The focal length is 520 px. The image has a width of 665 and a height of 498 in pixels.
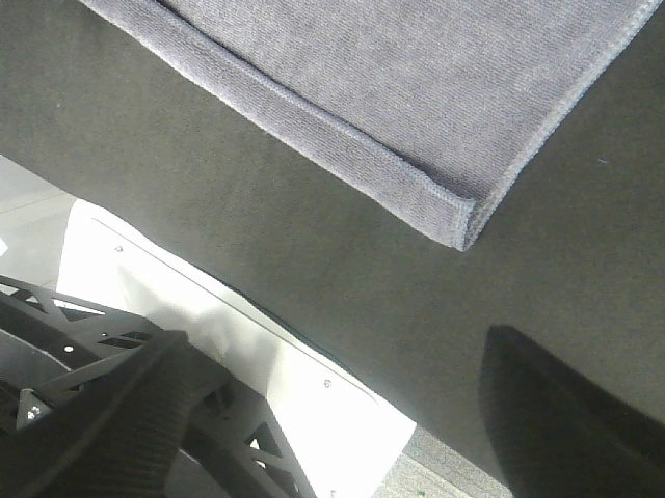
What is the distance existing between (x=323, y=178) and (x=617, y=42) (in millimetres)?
146

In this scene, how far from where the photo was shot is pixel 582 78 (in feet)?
0.72

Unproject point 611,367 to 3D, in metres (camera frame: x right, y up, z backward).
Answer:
(0.135, -0.066, -0.254)

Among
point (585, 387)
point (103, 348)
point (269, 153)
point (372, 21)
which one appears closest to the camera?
point (585, 387)

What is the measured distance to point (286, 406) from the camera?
584mm

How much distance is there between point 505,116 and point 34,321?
0.47 meters

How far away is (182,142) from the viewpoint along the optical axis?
30.9cm

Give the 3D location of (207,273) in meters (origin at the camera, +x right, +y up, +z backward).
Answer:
(-0.081, -0.028, -0.338)

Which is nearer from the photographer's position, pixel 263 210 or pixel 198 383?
pixel 263 210

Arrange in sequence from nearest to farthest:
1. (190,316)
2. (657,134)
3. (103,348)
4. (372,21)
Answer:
(657,134), (372,21), (103,348), (190,316)

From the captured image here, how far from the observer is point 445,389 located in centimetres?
29.4

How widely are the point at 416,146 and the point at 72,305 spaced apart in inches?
18.77

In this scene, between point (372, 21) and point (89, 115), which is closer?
point (372, 21)

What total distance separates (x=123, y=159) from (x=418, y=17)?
0.663 ft

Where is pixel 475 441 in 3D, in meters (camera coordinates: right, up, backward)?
(0.081, -0.120, -0.298)

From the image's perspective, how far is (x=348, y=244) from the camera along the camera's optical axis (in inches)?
11.35

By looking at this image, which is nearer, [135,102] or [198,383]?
[135,102]

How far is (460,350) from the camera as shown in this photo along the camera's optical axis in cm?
28.2

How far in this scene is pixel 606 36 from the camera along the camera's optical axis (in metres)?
0.21

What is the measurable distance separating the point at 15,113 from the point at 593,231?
1.186 feet

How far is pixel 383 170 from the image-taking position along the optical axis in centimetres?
25.6

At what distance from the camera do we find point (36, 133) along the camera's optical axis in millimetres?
352

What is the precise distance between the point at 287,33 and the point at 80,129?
0.16m
